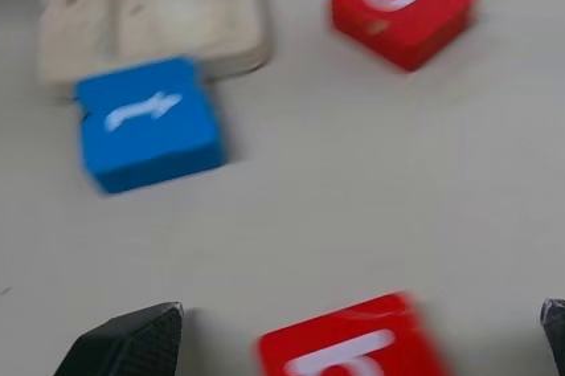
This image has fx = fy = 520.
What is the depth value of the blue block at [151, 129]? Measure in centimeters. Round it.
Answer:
12 centimeters
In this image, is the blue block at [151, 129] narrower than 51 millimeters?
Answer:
yes
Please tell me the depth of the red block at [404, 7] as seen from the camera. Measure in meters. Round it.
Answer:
0.14 meters
